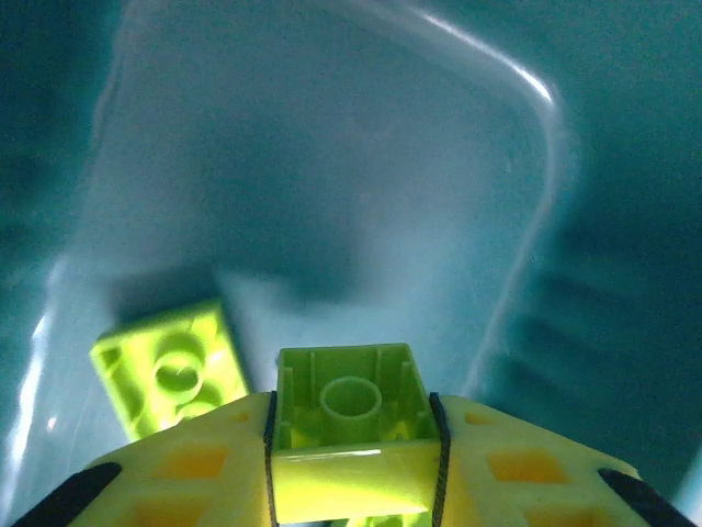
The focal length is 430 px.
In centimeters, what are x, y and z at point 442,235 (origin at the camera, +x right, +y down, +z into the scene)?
(2.8, -0.8, 13.3)

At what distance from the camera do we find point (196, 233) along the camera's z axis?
0.12m

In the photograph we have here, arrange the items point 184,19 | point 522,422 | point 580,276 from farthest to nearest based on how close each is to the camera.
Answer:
point 580,276
point 184,19
point 522,422

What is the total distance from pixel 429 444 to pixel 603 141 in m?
0.10

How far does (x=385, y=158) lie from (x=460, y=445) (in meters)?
0.08

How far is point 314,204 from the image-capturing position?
4.78 inches

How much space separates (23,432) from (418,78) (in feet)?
0.48

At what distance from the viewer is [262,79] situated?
0.11m

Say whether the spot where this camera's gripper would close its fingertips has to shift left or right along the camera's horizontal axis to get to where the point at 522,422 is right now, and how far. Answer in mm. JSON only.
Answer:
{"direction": "right", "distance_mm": 30}

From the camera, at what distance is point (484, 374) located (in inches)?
5.72

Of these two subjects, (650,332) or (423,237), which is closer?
(650,332)

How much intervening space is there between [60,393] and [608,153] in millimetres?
168

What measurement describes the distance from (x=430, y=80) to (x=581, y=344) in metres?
0.09

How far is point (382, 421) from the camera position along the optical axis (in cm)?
9.5

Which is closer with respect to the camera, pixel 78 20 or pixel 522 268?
pixel 78 20

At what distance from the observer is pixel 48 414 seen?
11.8 centimetres

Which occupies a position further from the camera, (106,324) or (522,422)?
(106,324)

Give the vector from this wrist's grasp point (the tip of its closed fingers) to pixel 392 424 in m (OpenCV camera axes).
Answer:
(0.008, 0.002, 0.001)

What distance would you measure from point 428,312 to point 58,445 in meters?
0.12

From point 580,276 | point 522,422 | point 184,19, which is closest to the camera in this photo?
point 522,422

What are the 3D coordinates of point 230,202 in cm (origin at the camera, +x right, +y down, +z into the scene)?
(-3.3, -1.6, 11.6)

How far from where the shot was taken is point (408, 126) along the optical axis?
0.12 meters

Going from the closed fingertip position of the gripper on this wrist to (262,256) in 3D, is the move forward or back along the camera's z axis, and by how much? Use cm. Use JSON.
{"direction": "forward", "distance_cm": 2.8}

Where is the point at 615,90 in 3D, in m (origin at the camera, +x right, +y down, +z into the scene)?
(0.070, -0.046, 0.112)

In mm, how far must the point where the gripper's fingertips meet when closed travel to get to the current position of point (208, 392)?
46

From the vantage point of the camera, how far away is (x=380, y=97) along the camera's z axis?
0.388ft

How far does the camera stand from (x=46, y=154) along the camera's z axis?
0.10 metres
